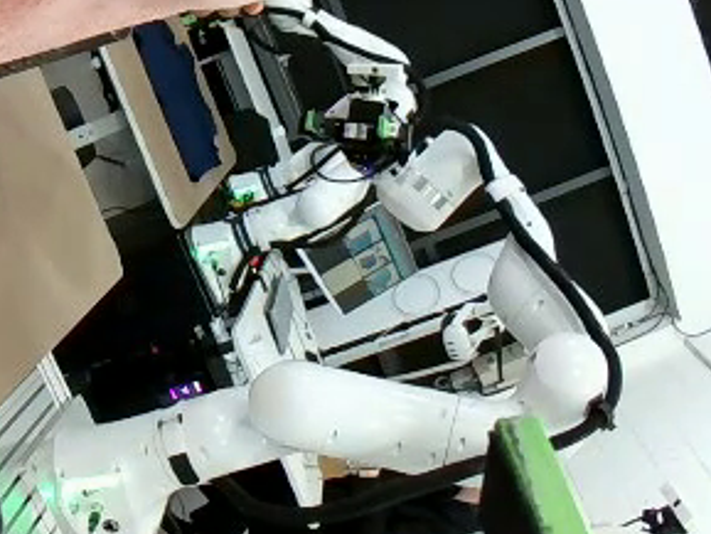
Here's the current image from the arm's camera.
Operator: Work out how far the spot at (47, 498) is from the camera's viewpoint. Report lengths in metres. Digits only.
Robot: 1.062
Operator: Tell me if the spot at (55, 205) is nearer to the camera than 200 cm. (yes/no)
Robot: Yes
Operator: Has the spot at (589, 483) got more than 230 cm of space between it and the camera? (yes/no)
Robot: Yes
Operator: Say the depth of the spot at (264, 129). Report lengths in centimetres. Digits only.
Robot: 390.0
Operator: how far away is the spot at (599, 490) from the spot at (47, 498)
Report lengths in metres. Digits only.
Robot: 3.059
